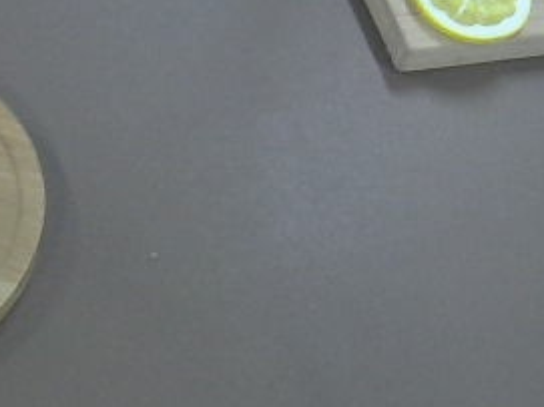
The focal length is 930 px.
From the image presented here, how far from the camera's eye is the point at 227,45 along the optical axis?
1.375ft

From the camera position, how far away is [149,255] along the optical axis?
355mm

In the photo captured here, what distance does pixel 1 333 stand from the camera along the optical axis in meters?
0.33

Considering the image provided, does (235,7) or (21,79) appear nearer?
(21,79)

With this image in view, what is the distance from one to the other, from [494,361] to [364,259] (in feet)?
0.22

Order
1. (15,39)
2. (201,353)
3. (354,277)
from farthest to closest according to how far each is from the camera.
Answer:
(15,39), (354,277), (201,353)

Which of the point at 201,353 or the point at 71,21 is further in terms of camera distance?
the point at 71,21

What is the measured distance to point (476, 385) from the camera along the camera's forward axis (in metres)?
0.36

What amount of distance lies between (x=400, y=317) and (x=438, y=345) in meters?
0.02

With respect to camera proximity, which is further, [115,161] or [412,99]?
[412,99]

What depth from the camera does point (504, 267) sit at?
389 mm

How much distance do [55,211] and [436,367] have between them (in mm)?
157

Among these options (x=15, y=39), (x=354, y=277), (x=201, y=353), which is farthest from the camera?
(x=15, y=39)

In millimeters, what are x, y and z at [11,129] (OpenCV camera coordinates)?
(-98, -28, 360)

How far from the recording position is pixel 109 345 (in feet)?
1.09

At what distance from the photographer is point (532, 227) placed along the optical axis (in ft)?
1.32

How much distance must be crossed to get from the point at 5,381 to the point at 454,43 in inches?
9.61

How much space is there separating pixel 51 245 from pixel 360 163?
13.4cm

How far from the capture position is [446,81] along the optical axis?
0.44 metres

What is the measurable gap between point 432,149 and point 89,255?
159 millimetres

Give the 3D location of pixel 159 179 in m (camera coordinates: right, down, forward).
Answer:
(-0.044, -0.009, 0.374)

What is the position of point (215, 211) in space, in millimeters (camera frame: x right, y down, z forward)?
(-22, 3, 372)

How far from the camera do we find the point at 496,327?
372 millimetres
